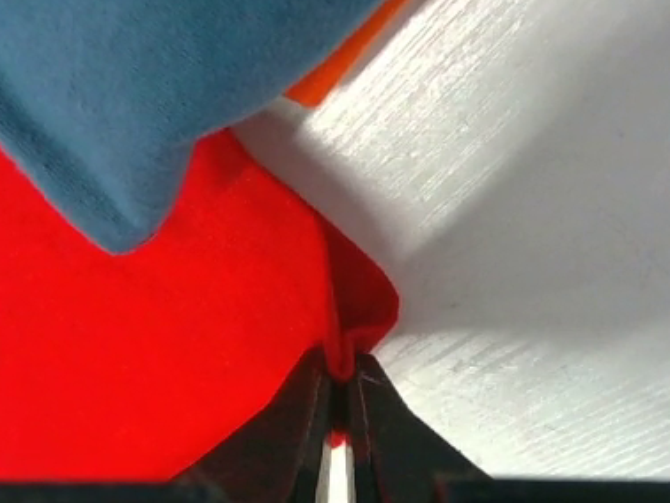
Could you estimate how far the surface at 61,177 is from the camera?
approximately 10.8 centimeters
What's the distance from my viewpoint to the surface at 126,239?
approximately 12.1 centimeters
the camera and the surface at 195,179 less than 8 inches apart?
yep
